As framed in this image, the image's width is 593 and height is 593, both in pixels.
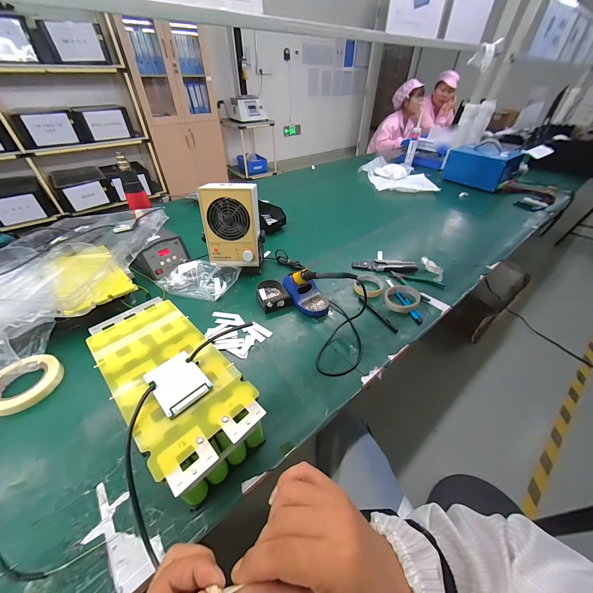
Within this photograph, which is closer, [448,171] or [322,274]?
[322,274]

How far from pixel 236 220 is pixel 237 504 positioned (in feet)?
1.940

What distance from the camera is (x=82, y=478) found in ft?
1.238

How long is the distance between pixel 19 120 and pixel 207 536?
2.854 metres

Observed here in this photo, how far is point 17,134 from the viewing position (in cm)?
183.2

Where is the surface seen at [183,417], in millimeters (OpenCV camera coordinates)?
(-140, 150, 311)

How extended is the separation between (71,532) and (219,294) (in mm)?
491

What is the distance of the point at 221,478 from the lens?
36.7 cm

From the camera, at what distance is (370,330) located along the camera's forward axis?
0.595 meters

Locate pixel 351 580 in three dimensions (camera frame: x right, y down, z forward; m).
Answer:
(0.036, 0.184, 0.163)

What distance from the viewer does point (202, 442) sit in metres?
0.289

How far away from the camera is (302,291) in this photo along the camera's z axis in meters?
0.665

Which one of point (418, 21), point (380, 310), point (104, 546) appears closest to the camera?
point (104, 546)

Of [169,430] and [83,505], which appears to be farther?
[83,505]

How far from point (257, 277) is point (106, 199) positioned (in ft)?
7.613

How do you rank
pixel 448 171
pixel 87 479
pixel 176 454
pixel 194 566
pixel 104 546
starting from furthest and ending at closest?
pixel 448 171
pixel 87 479
pixel 104 546
pixel 176 454
pixel 194 566

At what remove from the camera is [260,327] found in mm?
605

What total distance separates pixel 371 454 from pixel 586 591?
33.3cm

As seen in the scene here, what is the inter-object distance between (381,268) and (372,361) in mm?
341

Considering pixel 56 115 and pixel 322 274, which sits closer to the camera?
pixel 322 274

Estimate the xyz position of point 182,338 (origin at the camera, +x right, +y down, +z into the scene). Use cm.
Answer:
(-18.5, 6.8, 40.7)

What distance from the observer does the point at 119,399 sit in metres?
0.327

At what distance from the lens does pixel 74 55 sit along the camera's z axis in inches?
69.99
